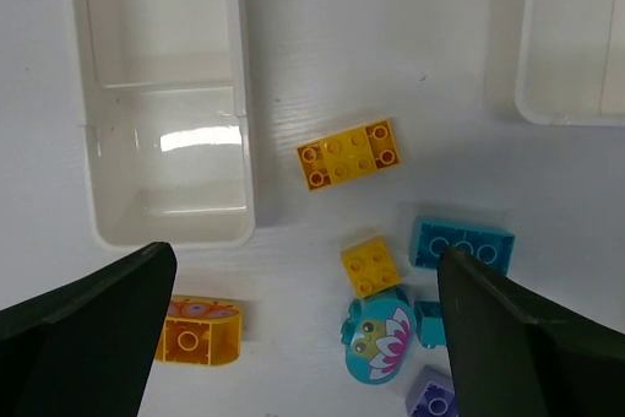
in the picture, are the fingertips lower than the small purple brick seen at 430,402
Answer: No.
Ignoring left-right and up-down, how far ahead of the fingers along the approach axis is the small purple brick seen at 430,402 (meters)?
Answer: 0.023 meters.
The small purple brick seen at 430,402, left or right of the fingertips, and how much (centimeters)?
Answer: 8.5 centimeters right.
